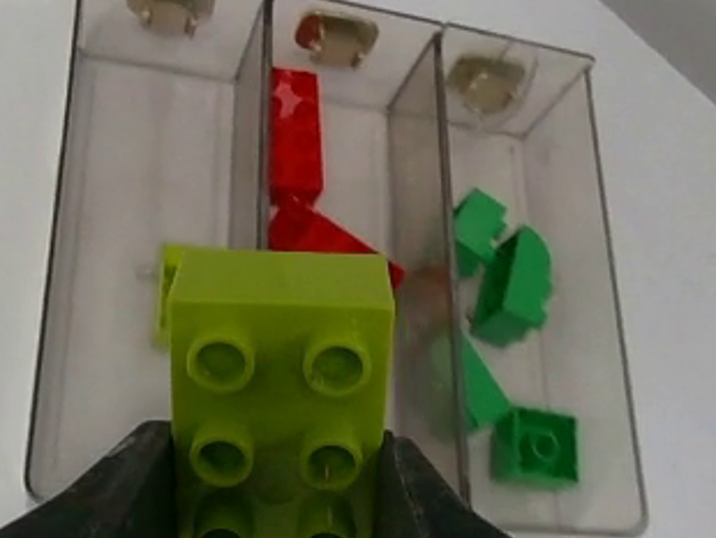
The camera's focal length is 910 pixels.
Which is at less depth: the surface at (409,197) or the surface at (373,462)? surface at (373,462)
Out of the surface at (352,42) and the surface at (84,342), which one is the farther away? surface at (352,42)
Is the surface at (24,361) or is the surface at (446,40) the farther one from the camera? surface at (446,40)
